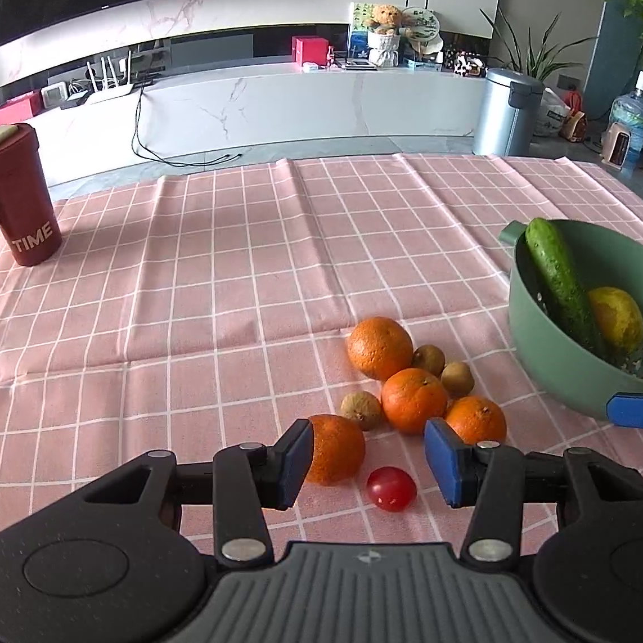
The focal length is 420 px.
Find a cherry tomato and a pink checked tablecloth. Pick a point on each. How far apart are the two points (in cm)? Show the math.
Cherry tomato: pixel (392, 487), depth: about 22.7 cm
Pink checked tablecloth: pixel (197, 301), depth: about 34.7 cm
Gap in the image plane: about 20.0 cm
Depth gap = 34.7 - 22.7 = 12.0 cm
Straight-line distance = sqrt(gap in the image plane^2 + depth gap^2) = sqrt(20.0^2 + 12.0^2) = 23.3 cm
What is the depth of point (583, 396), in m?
0.257
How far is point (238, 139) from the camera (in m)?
1.522
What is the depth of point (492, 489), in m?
0.079
